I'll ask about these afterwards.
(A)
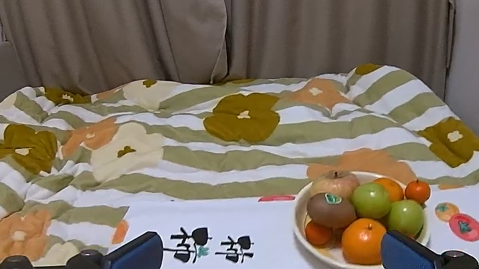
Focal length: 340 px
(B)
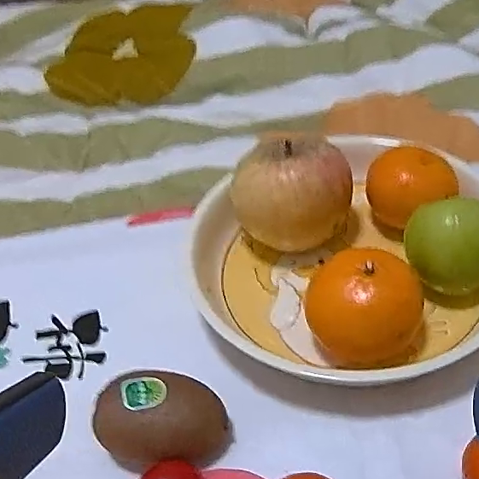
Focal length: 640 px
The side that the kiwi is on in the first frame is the right.
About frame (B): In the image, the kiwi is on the left.
